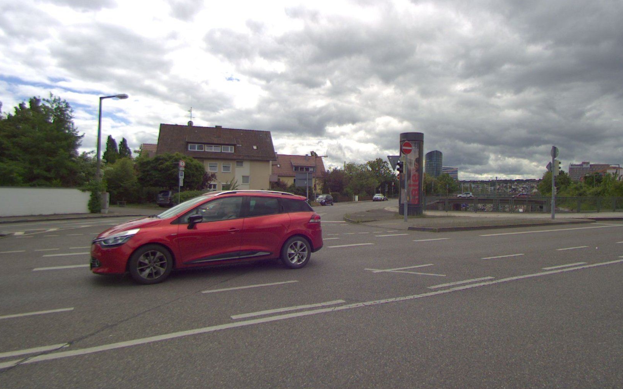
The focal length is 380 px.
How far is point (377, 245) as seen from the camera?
10.1m

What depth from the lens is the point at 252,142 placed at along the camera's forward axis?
188 feet

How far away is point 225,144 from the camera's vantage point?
54752 mm

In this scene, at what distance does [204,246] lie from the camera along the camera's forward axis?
650 cm

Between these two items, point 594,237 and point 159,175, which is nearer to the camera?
point 594,237

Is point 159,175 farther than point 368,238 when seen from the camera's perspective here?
Yes

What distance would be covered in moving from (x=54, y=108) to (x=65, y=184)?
16.2 ft

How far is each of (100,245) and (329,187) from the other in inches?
2517

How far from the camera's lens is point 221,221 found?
6695 millimetres

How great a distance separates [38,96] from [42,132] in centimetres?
714

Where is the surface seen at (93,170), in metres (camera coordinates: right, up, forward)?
(-15.15, 1.58, 26.78)

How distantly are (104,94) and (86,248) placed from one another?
19492mm

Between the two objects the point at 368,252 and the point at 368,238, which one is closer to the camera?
the point at 368,252

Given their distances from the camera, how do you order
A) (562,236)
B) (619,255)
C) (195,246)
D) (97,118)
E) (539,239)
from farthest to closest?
(97,118) → (562,236) → (539,239) → (619,255) → (195,246)

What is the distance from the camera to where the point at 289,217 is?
734cm

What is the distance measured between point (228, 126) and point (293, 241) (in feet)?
179

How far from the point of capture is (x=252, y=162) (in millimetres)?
55450

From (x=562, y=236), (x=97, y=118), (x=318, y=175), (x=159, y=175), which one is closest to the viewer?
(x=562, y=236)

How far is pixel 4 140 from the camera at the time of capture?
82.1ft

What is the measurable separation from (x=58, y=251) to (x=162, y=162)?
27411 millimetres

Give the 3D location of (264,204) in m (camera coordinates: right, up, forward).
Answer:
(-0.93, -0.19, 7.53)

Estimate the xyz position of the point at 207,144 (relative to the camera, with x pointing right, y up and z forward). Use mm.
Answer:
(-15128, 7087, 55544)

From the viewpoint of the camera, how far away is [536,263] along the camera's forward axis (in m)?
7.49
